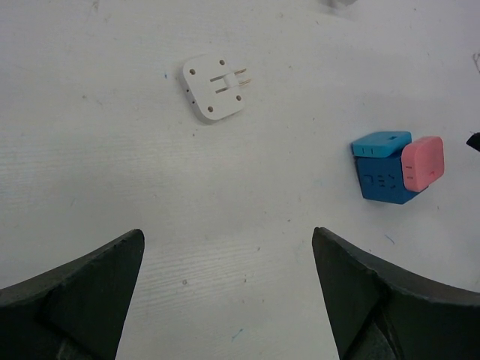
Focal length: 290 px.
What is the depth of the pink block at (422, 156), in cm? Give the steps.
Actual size ≈ 5.9 cm
Endpoints: (421, 138), (425, 188)
Apparent size = √((425 − 421)² + (188 − 138)²) = 50 px
Distance = focal length × actual size / apparent size = 290 × 5.9 / 50 = 34.2 cm
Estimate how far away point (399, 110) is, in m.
0.457
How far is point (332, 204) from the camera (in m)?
0.373
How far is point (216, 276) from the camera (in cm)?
29.2
